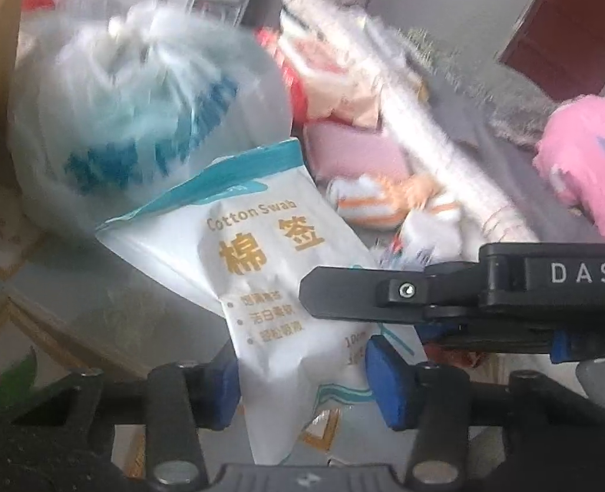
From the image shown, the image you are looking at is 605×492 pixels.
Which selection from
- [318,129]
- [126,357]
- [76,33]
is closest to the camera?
[126,357]

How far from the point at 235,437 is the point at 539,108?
87.6 cm

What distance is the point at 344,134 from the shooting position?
0.439m

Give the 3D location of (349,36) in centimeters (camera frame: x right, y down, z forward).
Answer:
(6.5, -29.0, 55.6)

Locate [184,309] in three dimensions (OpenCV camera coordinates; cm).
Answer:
(-7.2, 3.9, 25.8)

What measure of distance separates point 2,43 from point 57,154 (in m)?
0.121

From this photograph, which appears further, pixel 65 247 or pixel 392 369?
pixel 65 247

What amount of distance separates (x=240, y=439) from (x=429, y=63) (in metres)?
0.653

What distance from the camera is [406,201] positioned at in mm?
378

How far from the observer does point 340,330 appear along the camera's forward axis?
5.66 inches

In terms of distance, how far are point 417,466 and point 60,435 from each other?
0.062 meters

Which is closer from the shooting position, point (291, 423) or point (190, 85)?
point (291, 423)

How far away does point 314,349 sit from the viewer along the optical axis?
0.139 meters

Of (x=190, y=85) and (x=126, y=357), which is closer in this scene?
(x=126, y=357)

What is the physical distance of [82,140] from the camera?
0.741 ft

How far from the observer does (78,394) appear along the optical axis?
80mm

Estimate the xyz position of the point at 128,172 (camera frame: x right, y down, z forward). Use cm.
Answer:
(-9.8, -4.1, 23.2)

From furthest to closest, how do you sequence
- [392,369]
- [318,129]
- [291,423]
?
1. [318,129]
2. [291,423]
3. [392,369]

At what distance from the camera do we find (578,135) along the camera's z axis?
625mm

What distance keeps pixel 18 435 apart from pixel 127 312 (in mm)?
186

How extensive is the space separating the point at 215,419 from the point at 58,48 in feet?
0.887

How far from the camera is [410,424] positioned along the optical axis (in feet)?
0.323

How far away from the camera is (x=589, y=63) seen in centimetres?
198.9
